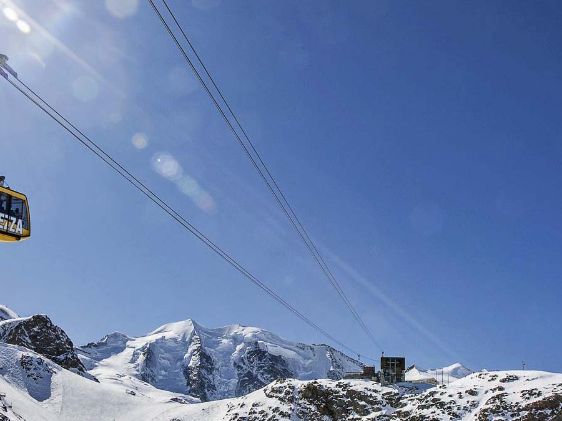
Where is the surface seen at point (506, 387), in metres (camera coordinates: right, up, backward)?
(25.49, -20.34, -65.98)

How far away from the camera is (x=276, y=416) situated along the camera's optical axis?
79526 millimetres

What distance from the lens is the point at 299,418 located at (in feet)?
260

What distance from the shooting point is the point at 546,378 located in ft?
217

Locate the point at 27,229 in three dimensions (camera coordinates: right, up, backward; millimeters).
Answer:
(-13797, -1044, -28423)

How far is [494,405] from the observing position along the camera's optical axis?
6202cm

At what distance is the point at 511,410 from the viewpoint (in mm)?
60035

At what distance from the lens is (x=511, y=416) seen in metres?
59.1

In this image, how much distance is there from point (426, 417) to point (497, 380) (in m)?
10.5

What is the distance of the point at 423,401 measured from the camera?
7038cm

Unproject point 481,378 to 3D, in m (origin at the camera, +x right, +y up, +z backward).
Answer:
(24.68, -21.08, -71.58)

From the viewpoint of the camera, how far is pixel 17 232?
1087 inches

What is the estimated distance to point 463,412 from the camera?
6361cm
